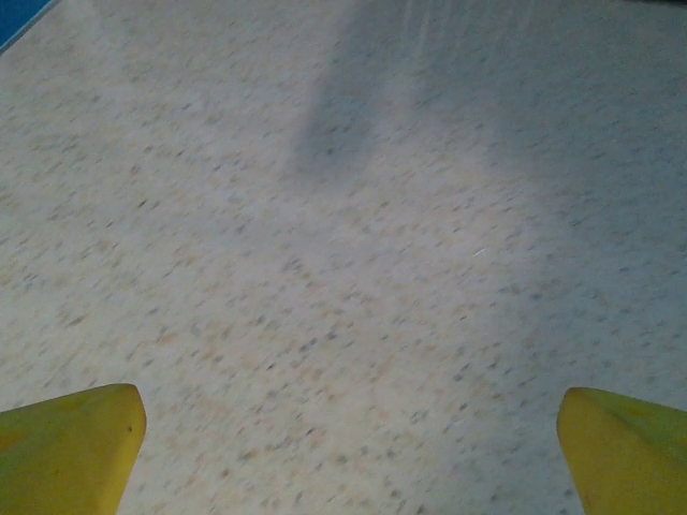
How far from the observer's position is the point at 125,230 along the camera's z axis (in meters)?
0.197

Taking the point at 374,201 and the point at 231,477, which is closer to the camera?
the point at 231,477

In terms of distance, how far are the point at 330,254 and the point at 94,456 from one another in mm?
129

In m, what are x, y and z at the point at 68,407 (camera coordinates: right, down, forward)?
(-0.053, 0.029, 0.079)

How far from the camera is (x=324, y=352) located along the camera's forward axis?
0.554 ft

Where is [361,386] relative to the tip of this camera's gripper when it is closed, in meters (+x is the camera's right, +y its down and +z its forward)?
(0.006, 0.016, 0.069)

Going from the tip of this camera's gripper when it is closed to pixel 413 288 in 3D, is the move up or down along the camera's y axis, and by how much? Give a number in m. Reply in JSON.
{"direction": "up", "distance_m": 0.020}

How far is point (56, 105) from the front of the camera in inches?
9.50

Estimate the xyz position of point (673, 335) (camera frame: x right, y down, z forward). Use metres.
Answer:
(0.145, 0.034, 0.181)

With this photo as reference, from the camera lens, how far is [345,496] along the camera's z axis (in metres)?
0.140

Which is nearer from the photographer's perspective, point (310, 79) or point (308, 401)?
point (308, 401)

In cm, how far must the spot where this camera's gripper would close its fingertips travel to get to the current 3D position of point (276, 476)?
6.9

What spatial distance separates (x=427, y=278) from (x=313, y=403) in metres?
0.075

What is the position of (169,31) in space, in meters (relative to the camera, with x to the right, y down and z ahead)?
(-0.123, -0.159, 0.292)

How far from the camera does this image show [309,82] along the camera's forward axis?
0.876 feet

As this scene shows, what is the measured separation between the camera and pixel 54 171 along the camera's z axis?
0.215m

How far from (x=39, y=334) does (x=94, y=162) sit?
0.097 m

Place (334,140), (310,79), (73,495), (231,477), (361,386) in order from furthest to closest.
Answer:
(310,79) > (334,140) > (361,386) > (231,477) > (73,495)

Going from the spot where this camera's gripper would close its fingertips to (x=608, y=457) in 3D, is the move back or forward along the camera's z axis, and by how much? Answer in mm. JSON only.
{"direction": "back", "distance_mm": 17}

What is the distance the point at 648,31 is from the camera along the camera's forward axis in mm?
333

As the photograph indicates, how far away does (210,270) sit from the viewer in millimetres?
187

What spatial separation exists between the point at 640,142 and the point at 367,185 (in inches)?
6.94

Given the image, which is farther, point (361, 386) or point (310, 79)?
point (310, 79)

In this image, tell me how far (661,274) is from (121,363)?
0.245 m

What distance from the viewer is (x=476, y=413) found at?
0.158 m

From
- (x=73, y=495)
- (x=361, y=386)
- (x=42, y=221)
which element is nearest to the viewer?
(x=73, y=495)

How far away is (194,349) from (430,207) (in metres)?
0.130
